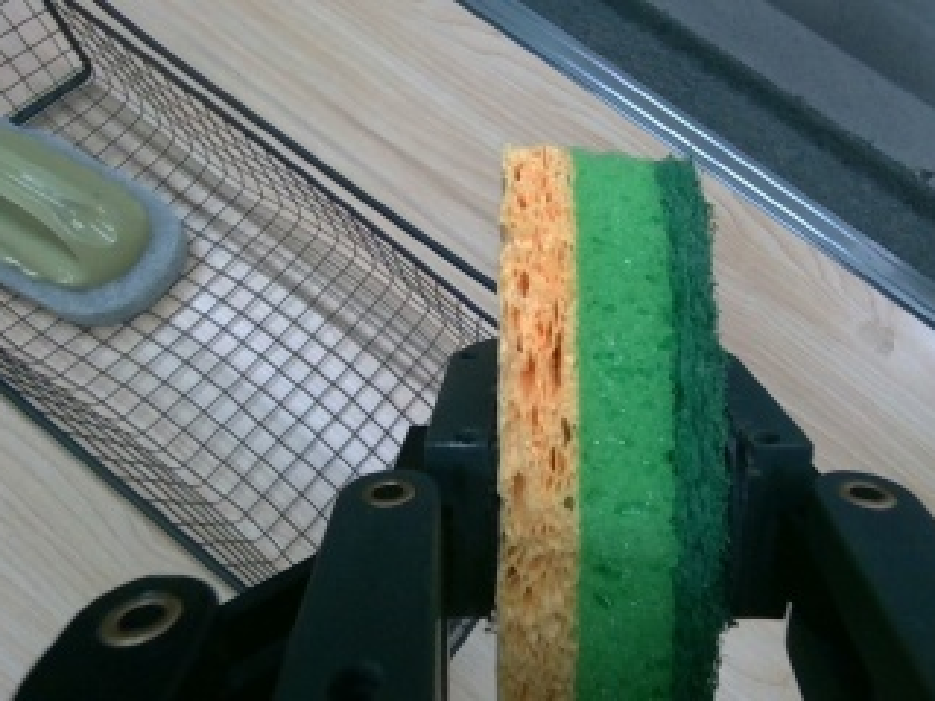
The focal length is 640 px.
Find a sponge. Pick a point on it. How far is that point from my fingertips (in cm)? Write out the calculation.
Where the fingertips would meet: pixel (584, 387), depth ≈ 11.2 cm
Sponge: pixel (609, 389), depth ≈ 7.1 cm
Ahead = object depth − fingertip depth = 7.1 − 11.2 = -4.1 cm
Right of the fingertips ≈ 0.0 cm
Down from the fingertips ≈ -0.2 cm
Straight-line distance = √(ahead² + right² + down²) = √((-4.1)² + 0.0² + (-0.2)²) = 4.1 cm
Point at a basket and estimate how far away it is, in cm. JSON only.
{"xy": [232, 401], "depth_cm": 32.3}
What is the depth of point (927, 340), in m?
0.406
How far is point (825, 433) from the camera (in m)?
0.371
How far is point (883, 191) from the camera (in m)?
1.220
